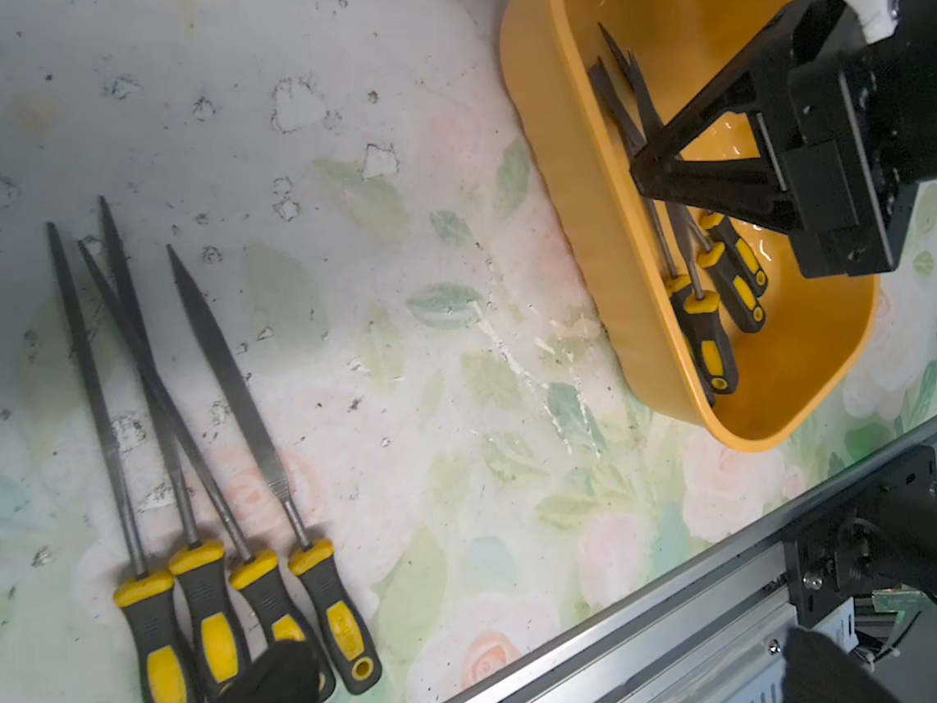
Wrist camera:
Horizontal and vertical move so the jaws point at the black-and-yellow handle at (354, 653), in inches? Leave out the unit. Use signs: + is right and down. [-3.0, 4.6]
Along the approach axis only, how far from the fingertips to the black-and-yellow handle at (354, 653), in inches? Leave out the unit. 3.0
